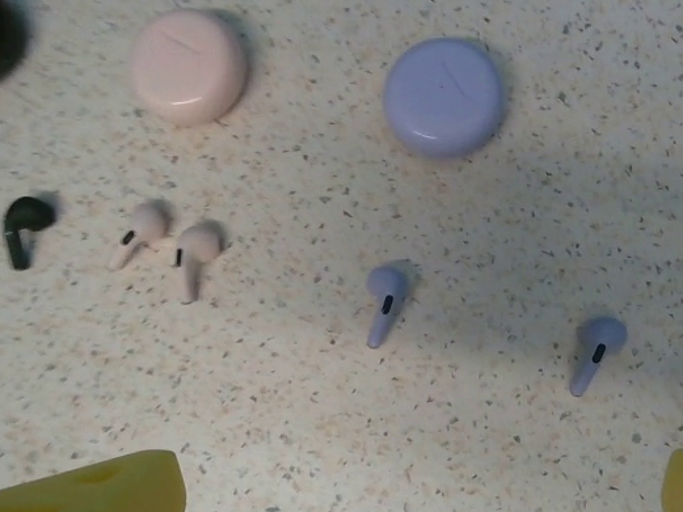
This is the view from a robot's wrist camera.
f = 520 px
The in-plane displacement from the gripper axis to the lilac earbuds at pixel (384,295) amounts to 13 mm left and 22 mm down.
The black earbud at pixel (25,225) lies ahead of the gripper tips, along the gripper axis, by 141 mm.
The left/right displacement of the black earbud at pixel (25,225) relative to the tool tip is 172 mm left.
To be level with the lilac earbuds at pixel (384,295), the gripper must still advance 114 mm.
